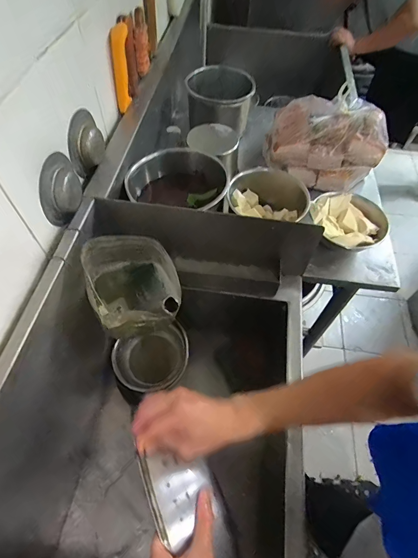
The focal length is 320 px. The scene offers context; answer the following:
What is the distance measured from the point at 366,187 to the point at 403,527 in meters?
0.793

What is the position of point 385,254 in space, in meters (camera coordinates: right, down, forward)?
(0.358, -0.050, 0.649)

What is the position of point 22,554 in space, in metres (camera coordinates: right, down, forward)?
(-0.300, 0.441, 0.513)

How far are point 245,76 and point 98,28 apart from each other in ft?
1.169

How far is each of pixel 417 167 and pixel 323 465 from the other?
199.3 cm

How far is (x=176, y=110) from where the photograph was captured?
962mm

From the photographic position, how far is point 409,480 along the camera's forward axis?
273 millimetres

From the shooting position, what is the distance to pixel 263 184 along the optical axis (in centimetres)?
82.3

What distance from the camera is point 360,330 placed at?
1.628 metres

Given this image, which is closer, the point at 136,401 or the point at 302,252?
the point at 302,252

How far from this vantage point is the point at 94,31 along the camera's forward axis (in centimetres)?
53.4

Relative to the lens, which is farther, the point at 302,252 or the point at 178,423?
the point at 302,252

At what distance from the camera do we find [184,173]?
0.660 meters

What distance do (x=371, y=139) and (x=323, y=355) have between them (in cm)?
106.9

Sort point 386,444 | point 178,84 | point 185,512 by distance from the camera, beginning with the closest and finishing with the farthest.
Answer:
point 386,444
point 185,512
point 178,84

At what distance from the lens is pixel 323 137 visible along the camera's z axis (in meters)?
0.685

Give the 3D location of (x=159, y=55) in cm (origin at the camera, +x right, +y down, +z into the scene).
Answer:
(-12.8, -58.5, 83.6)

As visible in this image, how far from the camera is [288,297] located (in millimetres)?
615

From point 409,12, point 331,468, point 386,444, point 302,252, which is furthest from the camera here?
point 331,468

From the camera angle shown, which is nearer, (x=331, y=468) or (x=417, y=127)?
(x=331, y=468)

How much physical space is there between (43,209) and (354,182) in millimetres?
752

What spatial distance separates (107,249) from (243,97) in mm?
546

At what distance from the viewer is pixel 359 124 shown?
0.715 m
